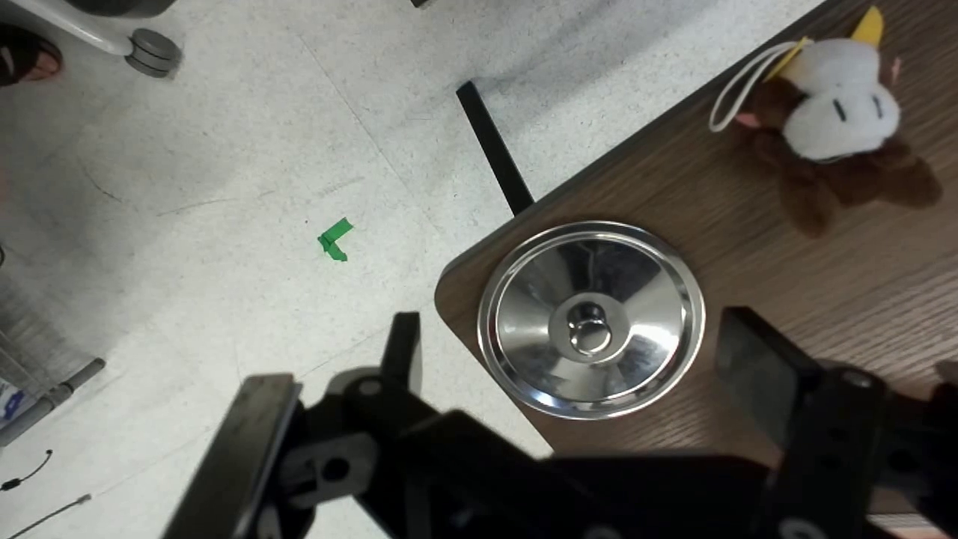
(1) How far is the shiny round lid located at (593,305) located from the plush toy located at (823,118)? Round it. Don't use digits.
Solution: Four inches.
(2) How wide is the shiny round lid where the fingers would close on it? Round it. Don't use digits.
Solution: Four inches.
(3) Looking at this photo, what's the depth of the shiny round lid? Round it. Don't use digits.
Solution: Nine inches.
